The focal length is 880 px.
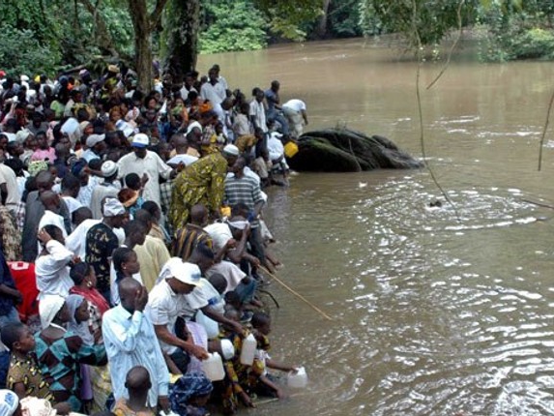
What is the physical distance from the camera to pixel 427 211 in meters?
12.7

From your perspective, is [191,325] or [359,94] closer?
[191,325]

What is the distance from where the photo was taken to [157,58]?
83.4ft

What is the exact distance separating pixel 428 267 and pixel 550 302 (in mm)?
1571

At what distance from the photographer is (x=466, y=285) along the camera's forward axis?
9.62m

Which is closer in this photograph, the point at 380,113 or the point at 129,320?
the point at 129,320

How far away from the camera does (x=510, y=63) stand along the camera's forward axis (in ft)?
109

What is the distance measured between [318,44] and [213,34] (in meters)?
6.03

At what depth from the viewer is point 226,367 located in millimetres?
6365

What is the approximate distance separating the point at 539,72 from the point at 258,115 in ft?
60.6

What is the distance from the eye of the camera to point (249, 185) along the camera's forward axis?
369 inches

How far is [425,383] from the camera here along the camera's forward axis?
7.31 metres

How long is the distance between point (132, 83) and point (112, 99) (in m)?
4.10

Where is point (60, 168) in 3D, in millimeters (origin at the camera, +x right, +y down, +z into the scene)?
(-2172, -393, 8728)

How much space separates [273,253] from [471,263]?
7.90 ft

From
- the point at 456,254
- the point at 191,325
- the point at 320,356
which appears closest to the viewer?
the point at 191,325

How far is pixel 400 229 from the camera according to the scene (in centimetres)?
1185

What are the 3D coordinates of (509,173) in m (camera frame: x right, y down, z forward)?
(3.89, -0.58, 14.92)

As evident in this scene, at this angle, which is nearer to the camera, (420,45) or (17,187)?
(420,45)

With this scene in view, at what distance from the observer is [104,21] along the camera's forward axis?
1042 inches

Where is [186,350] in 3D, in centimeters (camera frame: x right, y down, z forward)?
(-61, 95, 584)

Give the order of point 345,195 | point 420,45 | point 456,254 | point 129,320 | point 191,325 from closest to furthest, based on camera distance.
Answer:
point 420,45
point 129,320
point 191,325
point 456,254
point 345,195

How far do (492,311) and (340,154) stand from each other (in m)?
7.41
